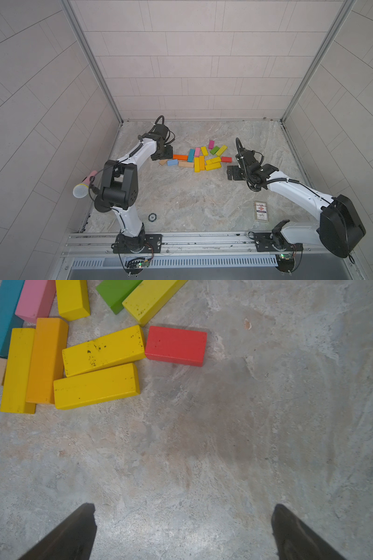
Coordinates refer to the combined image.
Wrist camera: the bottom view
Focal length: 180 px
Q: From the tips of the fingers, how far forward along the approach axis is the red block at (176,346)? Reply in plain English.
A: The approach depth from the fingertips to the red block at (176,346) is about 0.129 m.
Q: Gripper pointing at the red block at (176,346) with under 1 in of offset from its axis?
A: No.
